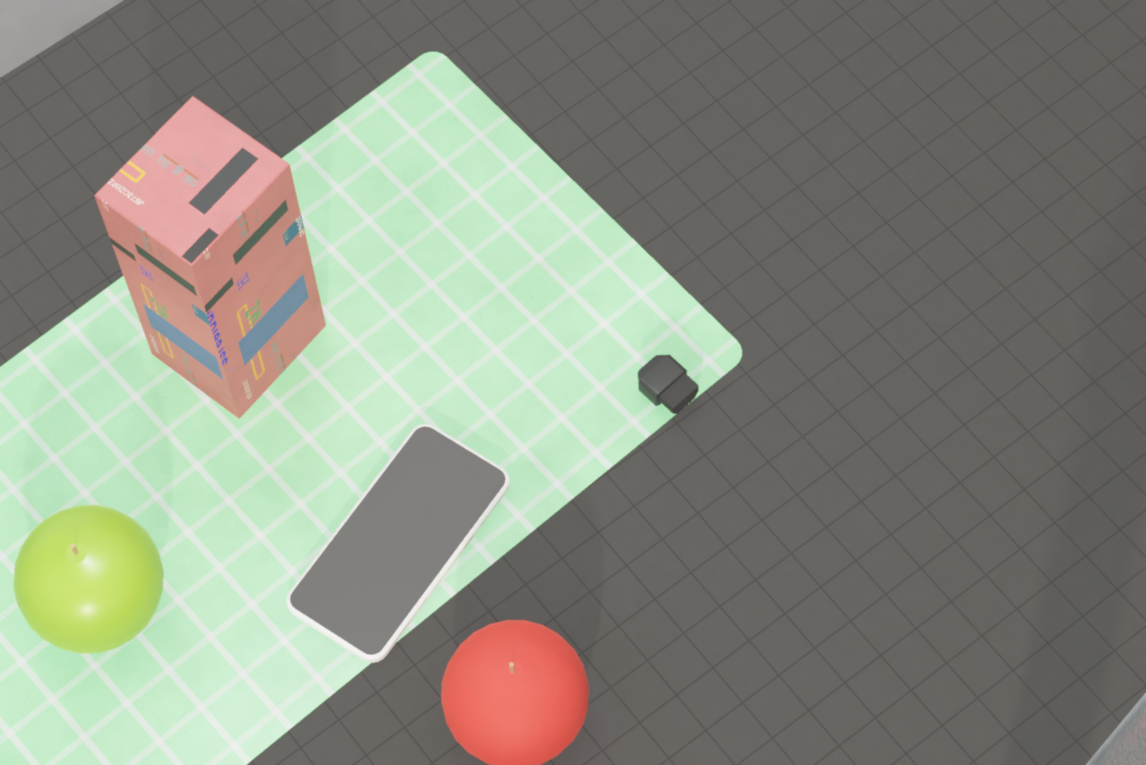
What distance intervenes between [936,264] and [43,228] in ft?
1.81

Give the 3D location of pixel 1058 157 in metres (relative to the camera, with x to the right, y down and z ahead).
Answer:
(0.302, -0.140, 1.696)

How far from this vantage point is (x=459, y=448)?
160.8cm

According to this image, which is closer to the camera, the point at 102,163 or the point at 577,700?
the point at 577,700

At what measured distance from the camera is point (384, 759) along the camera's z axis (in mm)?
1534

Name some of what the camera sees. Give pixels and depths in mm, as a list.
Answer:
- phone [397,543]: 1583 mm

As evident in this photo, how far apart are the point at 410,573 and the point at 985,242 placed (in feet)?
1.34

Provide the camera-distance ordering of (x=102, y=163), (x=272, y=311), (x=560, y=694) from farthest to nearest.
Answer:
(x=102, y=163) → (x=272, y=311) → (x=560, y=694)

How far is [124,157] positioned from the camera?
5.613 ft

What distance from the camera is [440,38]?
5.722 feet

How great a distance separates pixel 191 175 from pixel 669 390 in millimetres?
319

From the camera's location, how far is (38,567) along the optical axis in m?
1.51

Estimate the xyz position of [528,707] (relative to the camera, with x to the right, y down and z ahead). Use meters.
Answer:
(-0.024, 0.175, 1.471)

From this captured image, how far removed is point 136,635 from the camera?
154.4 centimetres

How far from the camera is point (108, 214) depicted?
58.46 inches

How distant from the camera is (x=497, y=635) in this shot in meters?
1.49

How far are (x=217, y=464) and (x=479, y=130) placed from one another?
275 millimetres
